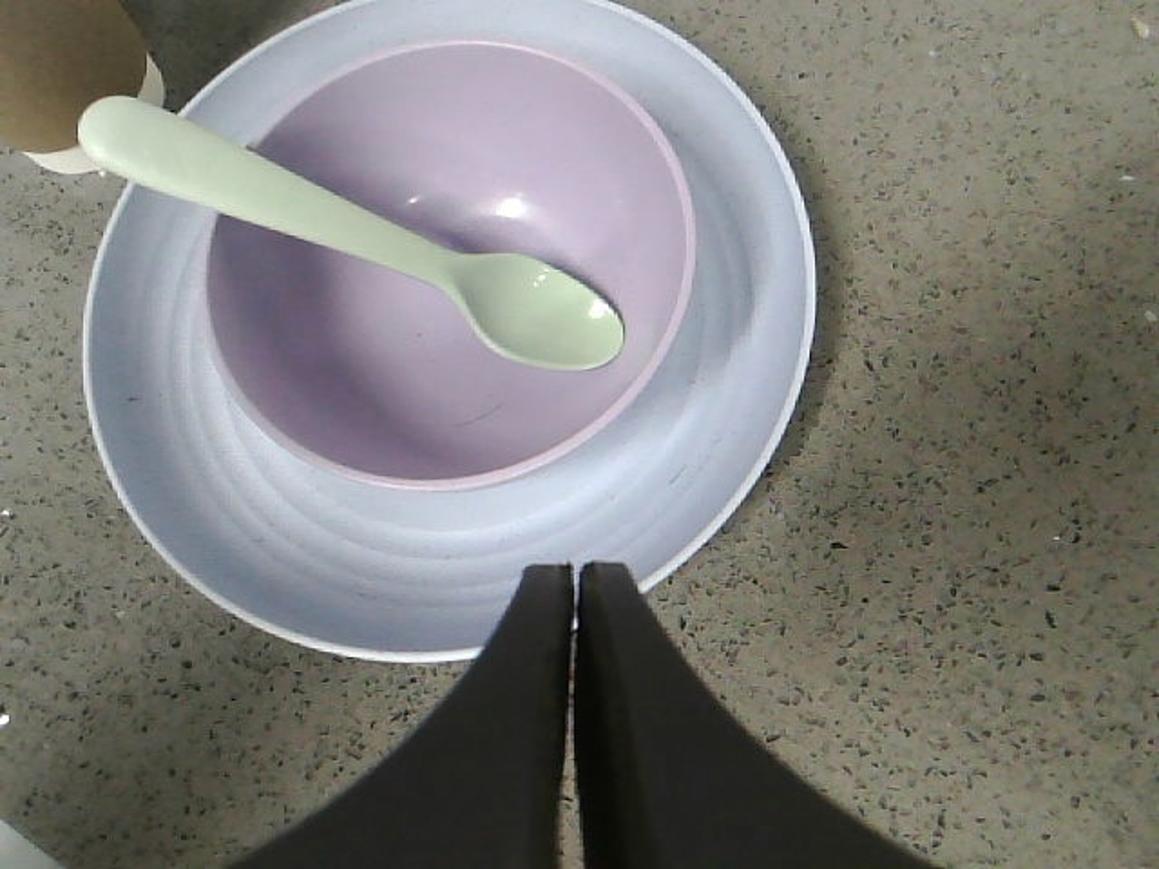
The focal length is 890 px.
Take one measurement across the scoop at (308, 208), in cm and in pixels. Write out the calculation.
Real size ≈ 15.0 cm
Edge pixels: (91, 107), (616, 352)
Size in the image = √((616 − 91)² + (352 − 107)²) = 579 px
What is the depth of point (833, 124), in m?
0.303
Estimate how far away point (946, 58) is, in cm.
30.9
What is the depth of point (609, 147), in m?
0.267
